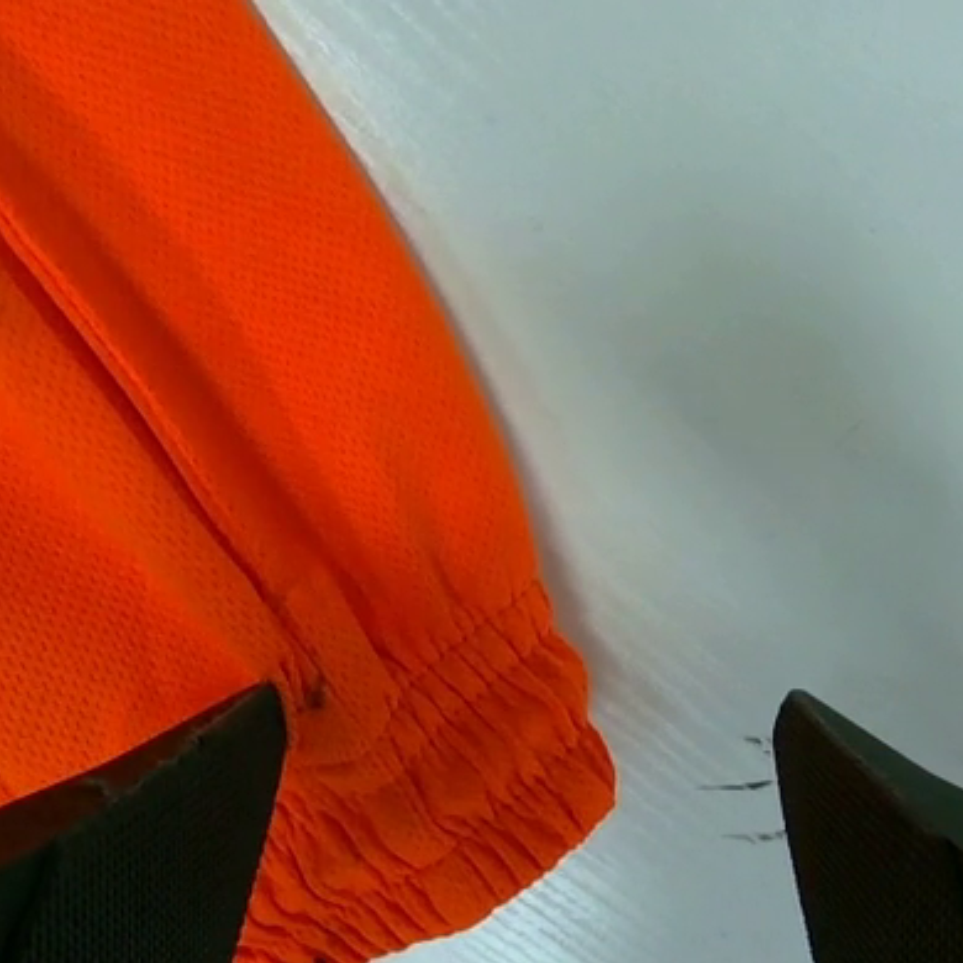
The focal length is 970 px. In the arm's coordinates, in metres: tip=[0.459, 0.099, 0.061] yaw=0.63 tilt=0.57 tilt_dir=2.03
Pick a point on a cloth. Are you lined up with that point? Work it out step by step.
Cloth: at (124, 443)
Where the gripper would land: (514, 626)
Error right in the picture ≈ -0.065 m
Error up in the picture ≈ 0.037 m
Picture right, in the arm's axes = (cos(yaw), sin(yaw)) = (cos(0.63), sin(0.63)) = (0.808, 0.589)
Picture up, in the arm's axes = (-sin(yaw), cos(yaw)) = (-0.589, 0.808)
Move = error right × picture right + error up × picture up = -0.065 × (0.808, 0.589) + 0.037 × (-0.589, 0.808) = (-0.074, -0.008) m
Target = tip + move = (0.459, 0.099) + (-0.074, -0.008) = (0.385, 0.091) m
Length of the move = √((-0.074)² + (-0.008)²) = 0.074 m
Lined up (within 0.02 m)? 0.074 ≥ 0.02, so no
